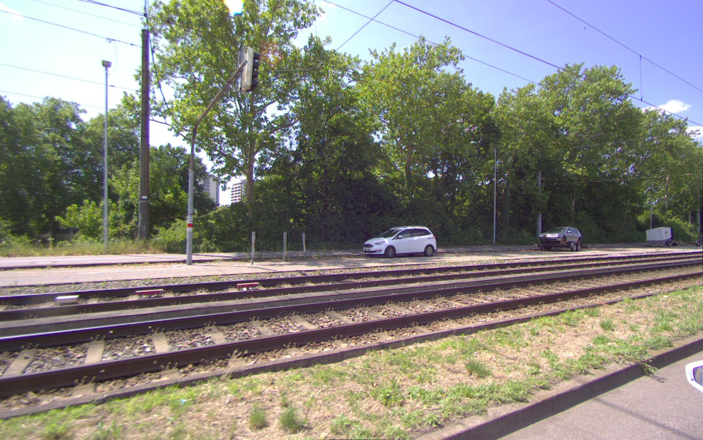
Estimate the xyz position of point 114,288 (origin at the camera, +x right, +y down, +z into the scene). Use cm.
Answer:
(-496, 131, 745)

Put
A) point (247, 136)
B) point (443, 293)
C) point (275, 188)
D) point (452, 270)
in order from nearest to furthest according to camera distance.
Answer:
point (443, 293), point (452, 270), point (247, 136), point (275, 188)

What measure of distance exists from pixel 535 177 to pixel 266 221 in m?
29.5

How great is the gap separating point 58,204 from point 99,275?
6445 centimetres

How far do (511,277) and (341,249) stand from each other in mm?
12244

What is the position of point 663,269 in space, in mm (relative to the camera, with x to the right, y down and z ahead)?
(11038, 1617, 12878)

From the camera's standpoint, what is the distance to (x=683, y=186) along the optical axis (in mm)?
59267

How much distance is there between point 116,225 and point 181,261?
827 cm

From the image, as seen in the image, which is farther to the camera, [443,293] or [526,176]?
[526,176]

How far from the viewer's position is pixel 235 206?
2196 centimetres

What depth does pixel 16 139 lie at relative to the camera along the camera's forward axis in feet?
175

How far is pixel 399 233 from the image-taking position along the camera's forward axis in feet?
64.1

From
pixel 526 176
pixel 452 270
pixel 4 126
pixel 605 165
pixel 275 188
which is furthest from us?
pixel 4 126

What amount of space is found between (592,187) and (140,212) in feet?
148

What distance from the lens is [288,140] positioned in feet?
78.6

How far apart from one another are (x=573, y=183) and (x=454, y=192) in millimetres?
12517

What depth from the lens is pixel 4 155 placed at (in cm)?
5532

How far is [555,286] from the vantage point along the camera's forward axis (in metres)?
9.00

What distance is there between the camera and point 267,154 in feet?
83.6

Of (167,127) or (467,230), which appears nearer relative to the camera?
(167,127)

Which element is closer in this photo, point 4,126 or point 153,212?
point 153,212

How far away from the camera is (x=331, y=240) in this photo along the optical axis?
23.5 meters

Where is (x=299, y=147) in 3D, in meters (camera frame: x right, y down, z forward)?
(-3.42, -4.50, 22.66)
